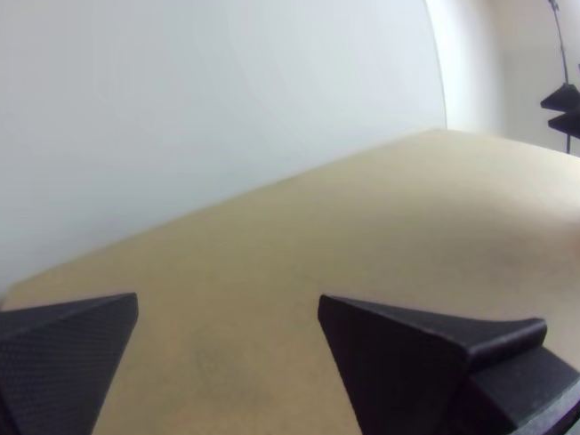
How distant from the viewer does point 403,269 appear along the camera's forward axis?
0.293 m

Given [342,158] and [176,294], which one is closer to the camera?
[176,294]

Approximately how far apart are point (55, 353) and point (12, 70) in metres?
0.661

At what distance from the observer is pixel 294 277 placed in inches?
11.95

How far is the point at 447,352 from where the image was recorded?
0.052 meters

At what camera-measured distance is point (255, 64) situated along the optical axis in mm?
651

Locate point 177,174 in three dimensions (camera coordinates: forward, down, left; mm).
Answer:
(636, -95, 244)

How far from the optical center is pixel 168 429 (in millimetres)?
156

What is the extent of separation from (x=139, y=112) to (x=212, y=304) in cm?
46.6

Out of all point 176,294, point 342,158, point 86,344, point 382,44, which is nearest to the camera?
point 86,344

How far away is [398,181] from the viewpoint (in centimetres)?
50.2

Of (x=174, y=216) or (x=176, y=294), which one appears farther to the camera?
(x=174, y=216)

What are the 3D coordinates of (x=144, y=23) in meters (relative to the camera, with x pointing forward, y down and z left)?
(0.489, -0.408, 0.276)

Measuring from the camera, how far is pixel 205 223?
44.4 cm

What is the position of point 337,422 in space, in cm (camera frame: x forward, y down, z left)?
(15.8, 12.5, -3.6)

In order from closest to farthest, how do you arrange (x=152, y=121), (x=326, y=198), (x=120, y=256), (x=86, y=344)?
(x=86, y=344)
(x=120, y=256)
(x=326, y=198)
(x=152, y=121)

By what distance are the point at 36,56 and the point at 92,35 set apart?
0.125 m

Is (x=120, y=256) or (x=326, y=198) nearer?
(x=120, y=256)

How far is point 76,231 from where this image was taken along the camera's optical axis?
54.0 cm

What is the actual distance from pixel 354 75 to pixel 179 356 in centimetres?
84.0

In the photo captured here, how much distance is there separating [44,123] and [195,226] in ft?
1.285

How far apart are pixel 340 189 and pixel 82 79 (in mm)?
534

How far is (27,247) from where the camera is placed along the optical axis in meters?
0.481
